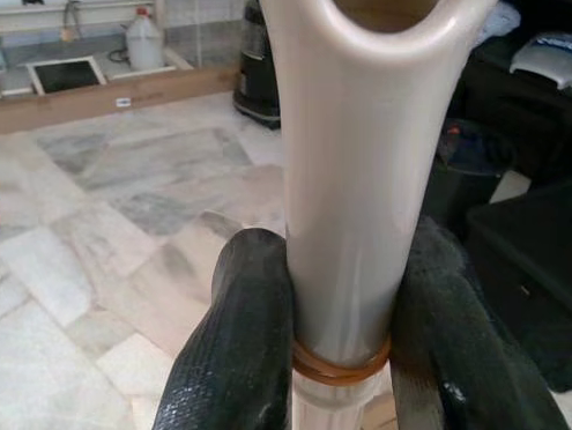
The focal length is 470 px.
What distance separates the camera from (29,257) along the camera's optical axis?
3.729 feet

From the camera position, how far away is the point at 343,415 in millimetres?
111

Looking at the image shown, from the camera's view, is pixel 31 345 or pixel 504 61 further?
pixel 504 61

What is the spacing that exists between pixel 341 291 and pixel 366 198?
1.8 cm

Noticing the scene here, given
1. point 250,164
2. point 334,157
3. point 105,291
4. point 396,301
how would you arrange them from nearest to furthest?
point 334,157
point 396,301
point 105,291
point 250,164

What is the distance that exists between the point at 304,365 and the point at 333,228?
0.03m

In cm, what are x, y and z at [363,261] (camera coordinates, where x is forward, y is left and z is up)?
(7.3, -1.2, -0.7)

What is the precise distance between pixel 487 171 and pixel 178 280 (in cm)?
76.4

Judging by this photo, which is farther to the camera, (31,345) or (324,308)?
(31,345)

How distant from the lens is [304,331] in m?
0.08

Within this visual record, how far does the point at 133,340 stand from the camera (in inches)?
38.11

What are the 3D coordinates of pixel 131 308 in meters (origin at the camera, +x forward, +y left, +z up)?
(1.032, 0.335, -0.203)

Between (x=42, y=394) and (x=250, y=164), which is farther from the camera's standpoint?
(x=250, y=164)

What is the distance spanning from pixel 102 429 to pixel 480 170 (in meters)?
0.95

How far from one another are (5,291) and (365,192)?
118.0 cm

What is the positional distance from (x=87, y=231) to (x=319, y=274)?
125.2cm

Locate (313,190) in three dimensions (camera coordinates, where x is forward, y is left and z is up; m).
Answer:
(0.068, -0.004, 0.004)

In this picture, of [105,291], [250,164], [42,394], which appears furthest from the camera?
[250,164]

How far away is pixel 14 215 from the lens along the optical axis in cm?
125.2

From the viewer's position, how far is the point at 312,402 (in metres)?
0.10

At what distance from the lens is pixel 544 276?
849mm

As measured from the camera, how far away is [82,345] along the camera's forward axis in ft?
3.13

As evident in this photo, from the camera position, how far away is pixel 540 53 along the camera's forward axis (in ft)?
3.60
